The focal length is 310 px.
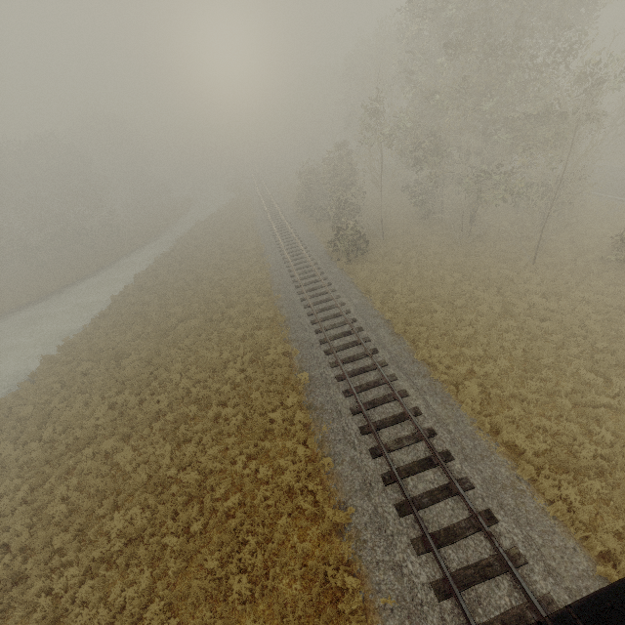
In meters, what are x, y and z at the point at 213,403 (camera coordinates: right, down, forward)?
(-4.88, 4.49, 15.38)

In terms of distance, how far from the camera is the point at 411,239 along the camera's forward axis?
26.5 metres

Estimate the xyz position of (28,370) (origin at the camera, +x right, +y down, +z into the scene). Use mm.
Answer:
(-20142, 4125, 22188)

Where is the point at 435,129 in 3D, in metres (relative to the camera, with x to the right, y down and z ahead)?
(8.28, -12.38, 21.12)

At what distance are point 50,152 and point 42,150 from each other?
150cm

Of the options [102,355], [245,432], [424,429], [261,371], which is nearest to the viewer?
[424,429]

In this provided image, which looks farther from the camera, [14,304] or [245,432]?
[14,304]

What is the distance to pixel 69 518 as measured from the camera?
37.5 ft

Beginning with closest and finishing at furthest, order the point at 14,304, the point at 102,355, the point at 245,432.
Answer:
the point at 245,432 → the point at 102,355 → the point at 14,304

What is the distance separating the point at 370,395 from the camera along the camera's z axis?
13336 millimetres

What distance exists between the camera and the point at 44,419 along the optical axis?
16.9 meters

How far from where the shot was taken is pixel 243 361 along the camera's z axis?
58.1ft

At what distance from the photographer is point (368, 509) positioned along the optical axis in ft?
32.3

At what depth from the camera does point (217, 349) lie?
19016mm

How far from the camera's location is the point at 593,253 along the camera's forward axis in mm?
19641

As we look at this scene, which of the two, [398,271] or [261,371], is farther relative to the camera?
[398,271]

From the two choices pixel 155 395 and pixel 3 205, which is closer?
pixel 155 395

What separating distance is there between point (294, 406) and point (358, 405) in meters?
3.00

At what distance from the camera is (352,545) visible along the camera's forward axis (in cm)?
927

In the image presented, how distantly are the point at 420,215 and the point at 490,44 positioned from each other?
634 inches
